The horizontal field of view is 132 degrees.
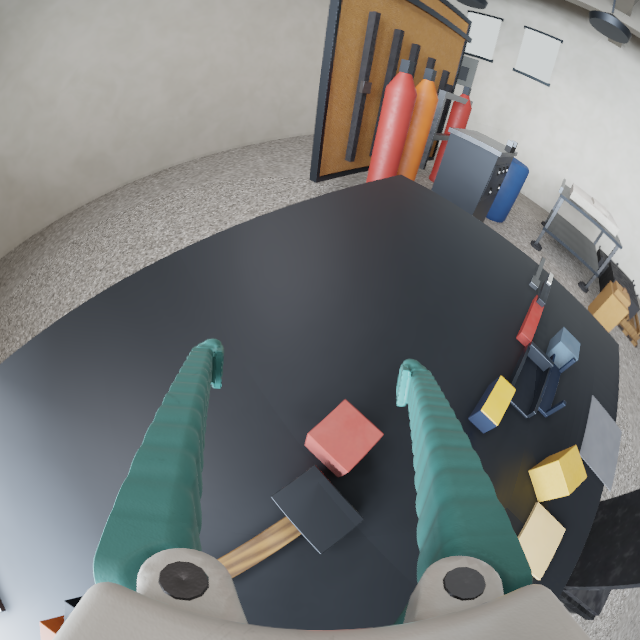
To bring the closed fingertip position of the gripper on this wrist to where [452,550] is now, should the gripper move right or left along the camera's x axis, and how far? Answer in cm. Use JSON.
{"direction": "right", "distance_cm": 4.2}

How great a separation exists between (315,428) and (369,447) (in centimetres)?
8.2

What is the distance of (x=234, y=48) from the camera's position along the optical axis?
2.257 meters

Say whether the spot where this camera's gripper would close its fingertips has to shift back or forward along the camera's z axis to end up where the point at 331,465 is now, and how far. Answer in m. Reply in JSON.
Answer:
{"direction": "forward", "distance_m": 0.082}

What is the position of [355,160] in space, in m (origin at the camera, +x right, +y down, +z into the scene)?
(0.382, -1.717, 2.643)

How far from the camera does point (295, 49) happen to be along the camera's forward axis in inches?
107.40

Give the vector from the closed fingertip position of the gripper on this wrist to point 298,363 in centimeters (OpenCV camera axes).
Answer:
(-3.2, 2.7, 22.8)

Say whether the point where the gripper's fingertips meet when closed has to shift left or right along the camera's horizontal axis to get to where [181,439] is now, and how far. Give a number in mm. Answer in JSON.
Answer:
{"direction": "left", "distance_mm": 42}

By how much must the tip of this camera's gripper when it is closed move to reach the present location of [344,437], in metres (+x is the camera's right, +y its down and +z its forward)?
(0.044, 0.111, 0.072)

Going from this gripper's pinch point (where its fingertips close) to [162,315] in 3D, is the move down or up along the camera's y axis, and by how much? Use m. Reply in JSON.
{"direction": "up", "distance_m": 0.066}

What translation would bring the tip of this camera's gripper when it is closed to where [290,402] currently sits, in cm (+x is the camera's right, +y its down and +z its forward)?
(-4.3, 9.0, 17.8)

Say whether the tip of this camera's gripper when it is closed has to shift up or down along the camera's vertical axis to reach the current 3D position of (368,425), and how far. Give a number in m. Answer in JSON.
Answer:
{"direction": "down", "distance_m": 0.099}

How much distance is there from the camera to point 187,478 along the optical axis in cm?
6.9

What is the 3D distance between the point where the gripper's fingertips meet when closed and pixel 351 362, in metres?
0.253

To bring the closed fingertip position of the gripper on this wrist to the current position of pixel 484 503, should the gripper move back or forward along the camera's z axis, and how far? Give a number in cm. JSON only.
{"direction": "back", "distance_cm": 23.5}

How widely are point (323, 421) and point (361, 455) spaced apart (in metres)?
0.074

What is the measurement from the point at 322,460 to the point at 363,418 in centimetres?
9.9

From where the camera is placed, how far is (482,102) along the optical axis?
12.015ft

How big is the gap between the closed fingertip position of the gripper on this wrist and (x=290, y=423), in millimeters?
201

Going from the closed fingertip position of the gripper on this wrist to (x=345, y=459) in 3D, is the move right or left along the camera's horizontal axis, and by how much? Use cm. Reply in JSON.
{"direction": "right", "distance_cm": 4.5}
